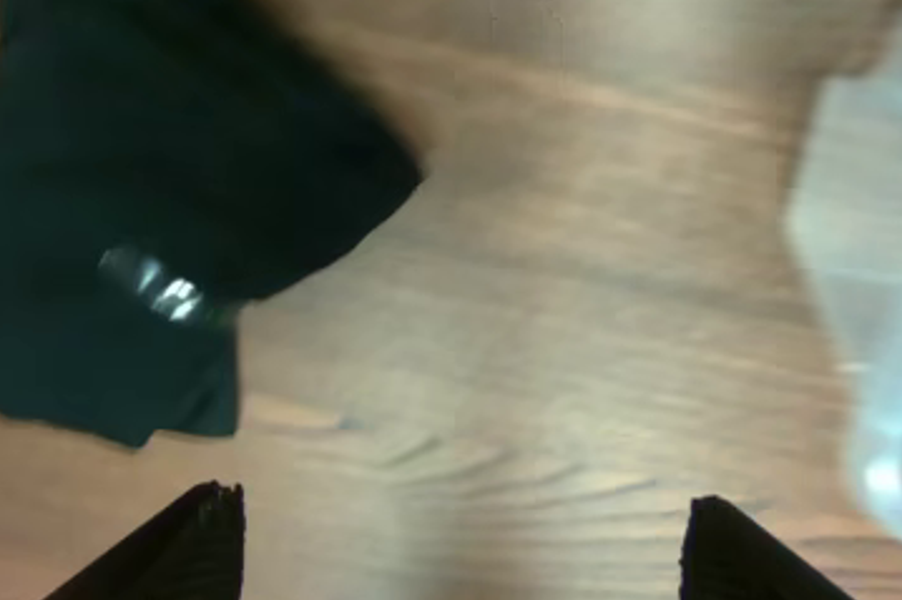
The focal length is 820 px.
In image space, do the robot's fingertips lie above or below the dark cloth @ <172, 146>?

below

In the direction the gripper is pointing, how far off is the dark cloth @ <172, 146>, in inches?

8

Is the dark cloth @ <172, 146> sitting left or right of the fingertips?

left

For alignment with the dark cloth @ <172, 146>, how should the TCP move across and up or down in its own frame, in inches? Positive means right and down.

[-4, 1]

